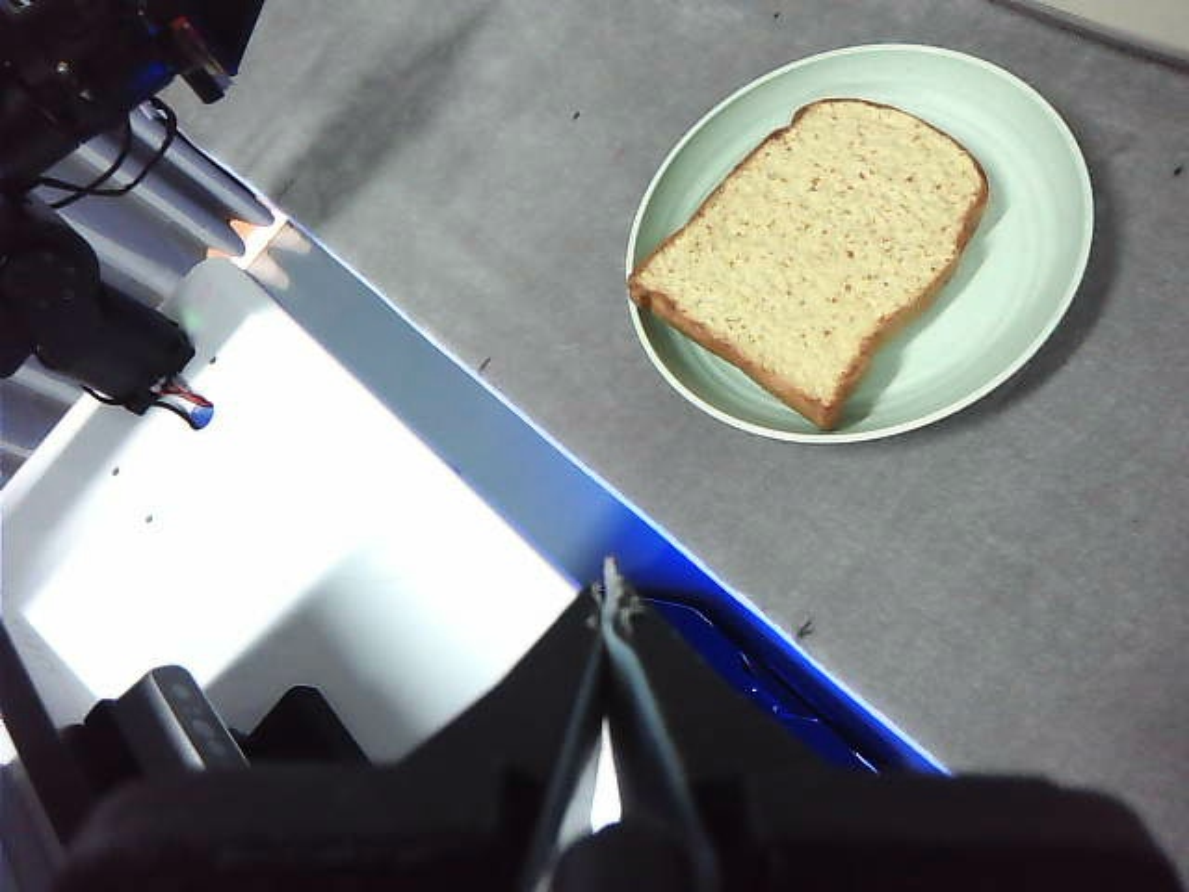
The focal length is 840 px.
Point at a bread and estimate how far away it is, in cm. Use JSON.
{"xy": [836, 231], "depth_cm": 36.8}
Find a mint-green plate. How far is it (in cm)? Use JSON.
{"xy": [1009, 296], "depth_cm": 35.3}
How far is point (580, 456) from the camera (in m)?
0.41
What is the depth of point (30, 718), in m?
0.36
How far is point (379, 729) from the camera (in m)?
0.40
